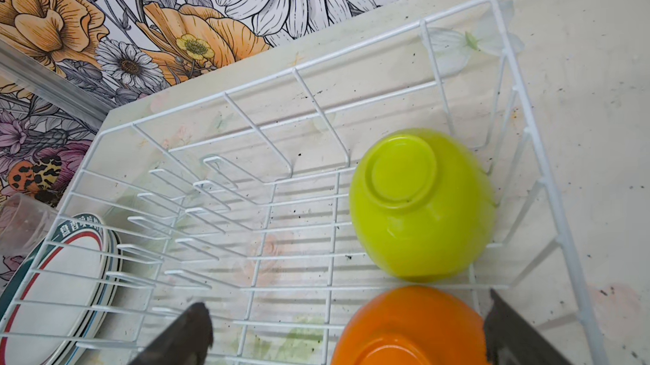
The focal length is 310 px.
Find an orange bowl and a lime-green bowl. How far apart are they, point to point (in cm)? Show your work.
Orange bowl: at (412, 348), depth ≈ 15.9 cm
Lime-green bowl: at (422, 202), depth ≈ 19.6 cm
Offset across the image ≈ 6.4 cm
Depth offset = 19.6 − 15.9 = 3.7 cm
Total distance = √(offset across the image² + depth offset²) = √(6.4² + 3.7²) = 7.4 cm
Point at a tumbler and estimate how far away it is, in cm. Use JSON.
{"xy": [21, 223], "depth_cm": 44.9}
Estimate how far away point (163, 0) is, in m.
0.50
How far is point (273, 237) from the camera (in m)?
0.34
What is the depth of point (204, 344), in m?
0.09
